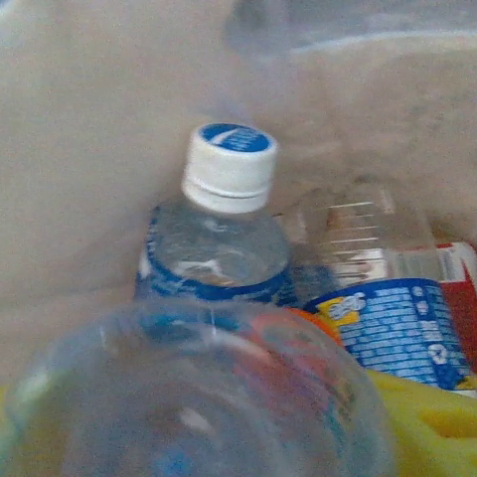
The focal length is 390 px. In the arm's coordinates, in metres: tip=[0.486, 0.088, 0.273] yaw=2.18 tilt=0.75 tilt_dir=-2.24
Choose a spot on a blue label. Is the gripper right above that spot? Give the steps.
Blue label: at (225, 292)
Where the gripper would land: (207, 386)
Offset right in the image: about -0.003 m
Offset up in the image: about 0.028 m
Image right, in the arm's axes = (cos(yaw), sin(yaw)) = (cos(2.18), sin(2.18)) = (-0.572, 0.820)
Image up, in the arm's axes = (-sin(yaw), cos(yaw)) = (-0.820, -0.572)
Move = offset right * image right + offset up * image up = -0.003 * (-0.572, 0.820) + 0.028 * (-0.820, -0.572) = (-0.021, -0.018) m
Goal = tip + move = (0.486, 0.088) + (-0.021, -0.018) = (0.465, 0.070) m
Length of the move = sqrt((-0.021)^2 + (-0.018)^2) = 0.028 m
Lined up (within 0.02 m)? 0.028 >= 0.02, so no
